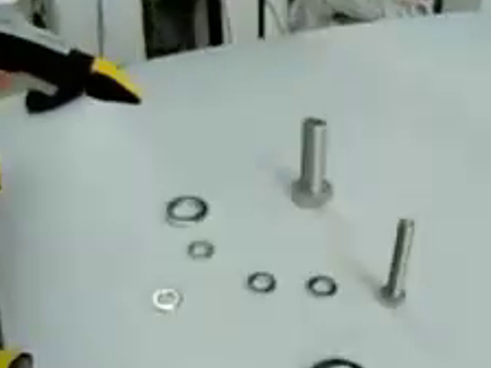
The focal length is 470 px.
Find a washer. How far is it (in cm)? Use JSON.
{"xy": [336, 366], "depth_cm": 23.0}
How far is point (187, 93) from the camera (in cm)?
56.1
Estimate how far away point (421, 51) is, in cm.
73.0
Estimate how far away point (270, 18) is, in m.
2.381
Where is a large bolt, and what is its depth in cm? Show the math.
Location: (312, 187)
Endpoints: (312, 119), (312, 207)
Size in the image = 207 - 119 = 88 px
Real size ≈ 6.8 cm
Depth = focal length × real size / size in the image = 470 × 6.8 / 88 = 36.3 cm
